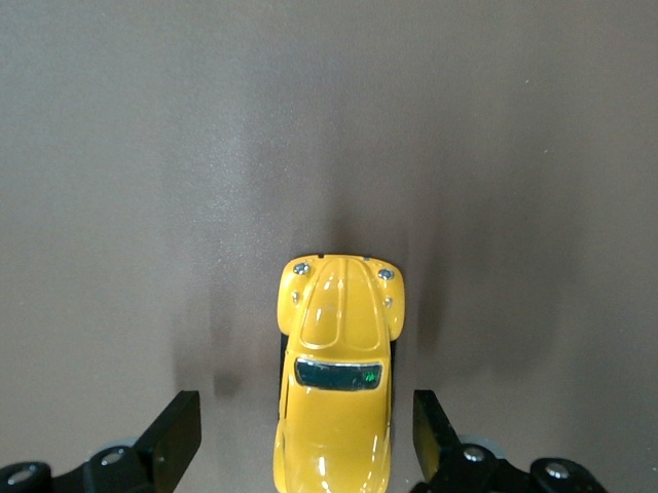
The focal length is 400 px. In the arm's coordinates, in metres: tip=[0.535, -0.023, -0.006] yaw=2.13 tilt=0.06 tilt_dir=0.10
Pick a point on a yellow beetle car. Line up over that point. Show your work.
Yellow beetle car: pixel (334, 381)
Where the gripper would land: (307, 401)
Offset right in the image: about 0.013 m
Offset up in the image: about 0.024 m
Image right, in the arm's axes = (cos(yaw), sin(yaw)) = (cos(2.13), sin(2.13)) = (-0.531, 0.848)
Image up, in the arm's axes = (-sin(yaw), cos(yaw)) = (-0.848, -0.531)
Move = offset right * image right + offset up * image up = 0.013 * (-0.531, 0.848) + 0.024 * (-0.848, -0.531) = (-0.027, -0.002) m
New position = tip + move = (0.535, -0.023) + (-0.027, -0.002) = (0.508, -0.025) m
Distance to move = sqrt((-0.027)^2 + (-0.002)^2) = 0.027 m
Lined up before the move (within 0.02 m)? 0.027 >= 0.02, so no
